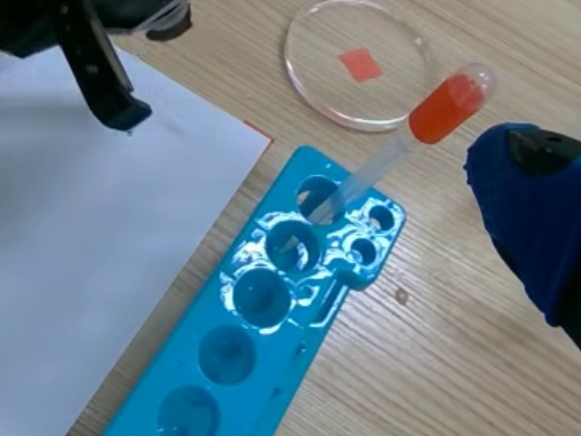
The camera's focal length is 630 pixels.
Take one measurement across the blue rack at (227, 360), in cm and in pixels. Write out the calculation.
Actual span ~ 4.4 cm
Edges: (177, 326), (289, 402)
Span in pixels = sqrt((289 - 177)**2 + (402 - 326)**2) = 135 px
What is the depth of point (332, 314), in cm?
21.9
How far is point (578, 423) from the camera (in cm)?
29.1
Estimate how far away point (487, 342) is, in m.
0.301
